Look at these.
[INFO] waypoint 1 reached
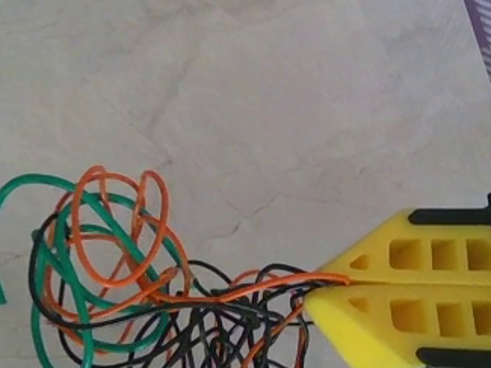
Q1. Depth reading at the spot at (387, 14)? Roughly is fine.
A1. 0.52 m

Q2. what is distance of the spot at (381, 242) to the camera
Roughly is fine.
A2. 0.19 m

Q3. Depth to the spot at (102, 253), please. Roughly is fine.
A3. 0.26 m

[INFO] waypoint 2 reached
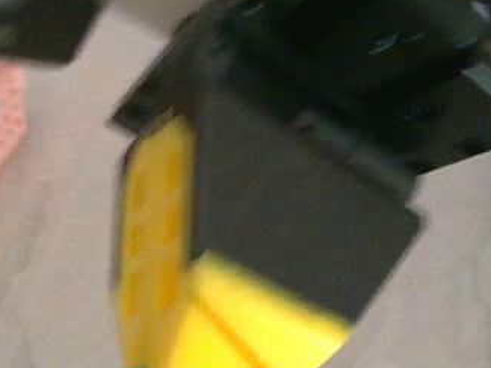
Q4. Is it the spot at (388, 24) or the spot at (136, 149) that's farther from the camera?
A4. the spot at (136, 149)

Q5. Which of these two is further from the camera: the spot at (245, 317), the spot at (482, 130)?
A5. the spot at (482, 130)

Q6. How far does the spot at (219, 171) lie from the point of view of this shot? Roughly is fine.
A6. 0.11 m

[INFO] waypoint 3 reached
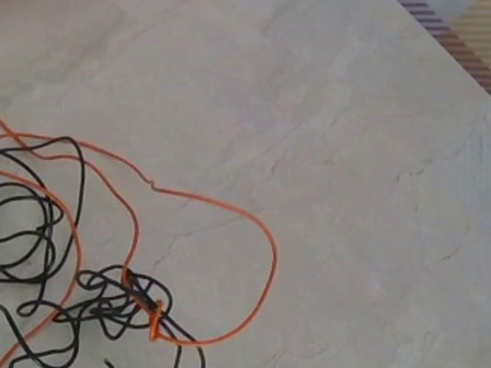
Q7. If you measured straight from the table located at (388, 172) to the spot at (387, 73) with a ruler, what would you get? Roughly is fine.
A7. 0.12 m

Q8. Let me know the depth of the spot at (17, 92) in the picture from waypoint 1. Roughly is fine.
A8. 0.25 m

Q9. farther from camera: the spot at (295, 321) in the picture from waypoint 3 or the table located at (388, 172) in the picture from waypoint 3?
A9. the table located at (388, 172) in the picture from waypoint 3

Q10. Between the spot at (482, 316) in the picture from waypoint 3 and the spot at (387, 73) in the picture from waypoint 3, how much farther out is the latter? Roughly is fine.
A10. 0.11 m

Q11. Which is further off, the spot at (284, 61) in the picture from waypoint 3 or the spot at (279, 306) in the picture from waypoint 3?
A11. the spot at (284, 61) in the picture from waypoint 3

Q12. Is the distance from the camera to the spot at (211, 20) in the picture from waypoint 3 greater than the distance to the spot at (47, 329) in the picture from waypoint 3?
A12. yes

